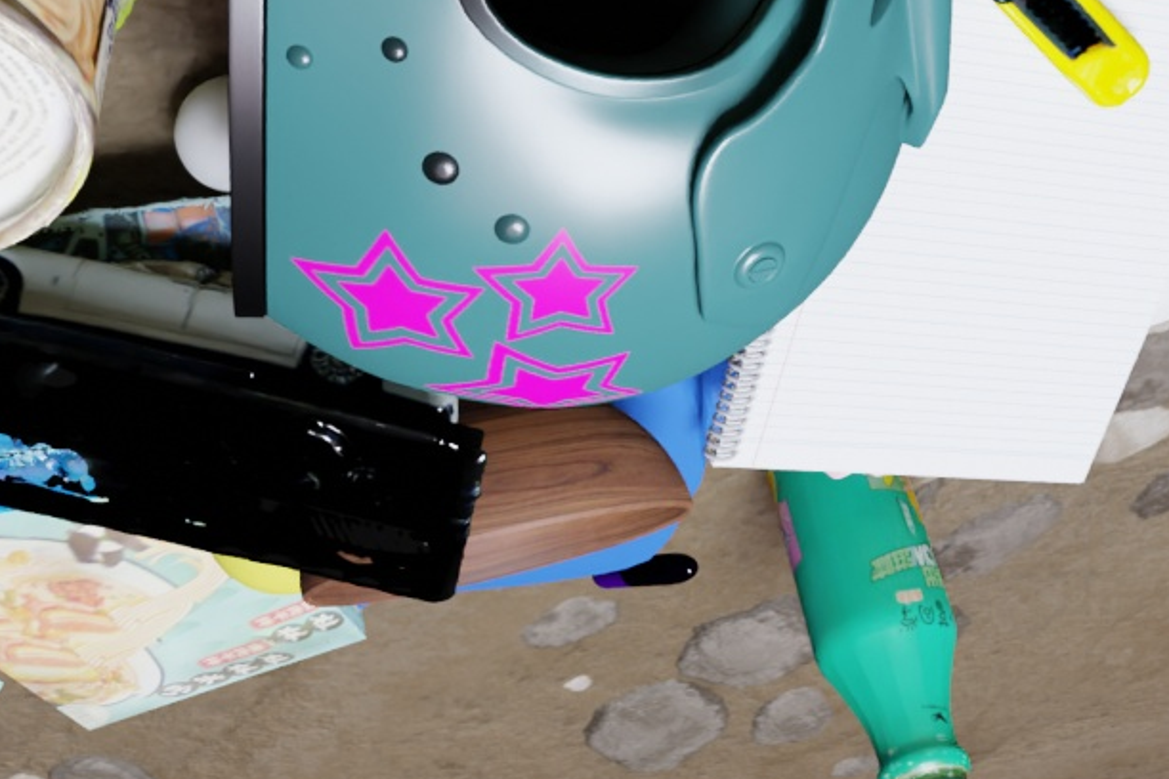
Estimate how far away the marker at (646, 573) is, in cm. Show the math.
Edge pixels: (592, 576), (699, 569)
True span across the line of sight ~ 5.3 cm
Span in pixels = sqrt((699 - 592)**2 + (576 - 569)**2) = 107 px
Focal length ~ 1750 px
Distance = focal length * true span / span in pixels = 1750 * 5.3 / 107 = 86.7 cm
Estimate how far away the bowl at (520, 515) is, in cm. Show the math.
Edge pixels: (302, 580), (690, 493)
True span across the line of sight ~ 15.1 cm
Span in pixels = sqrt((690 - 302)**2 + (580 - 493)**2) = 398 px
Distance = focal length * true span / span in pixels = 1750 * 15.1 / 398 = 66.4 cm
